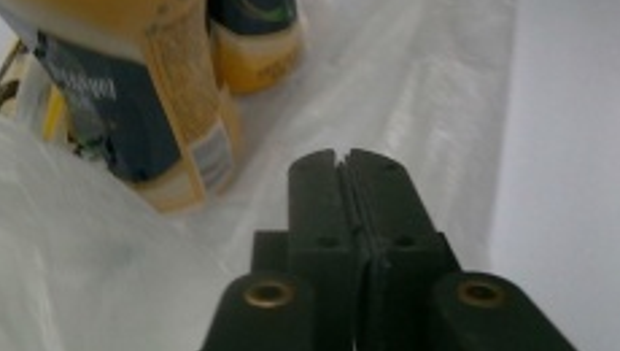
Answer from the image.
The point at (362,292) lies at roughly 8 centimetres from the camera.
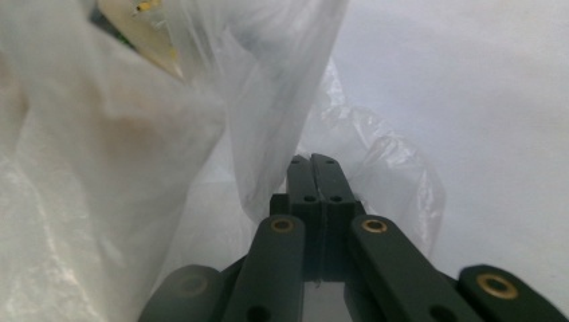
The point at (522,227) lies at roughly 10 centimetres from the camera.
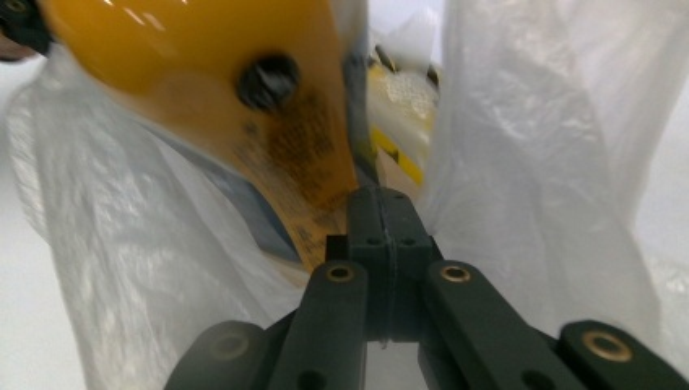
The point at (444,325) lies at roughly 7 centimetres from the camera.
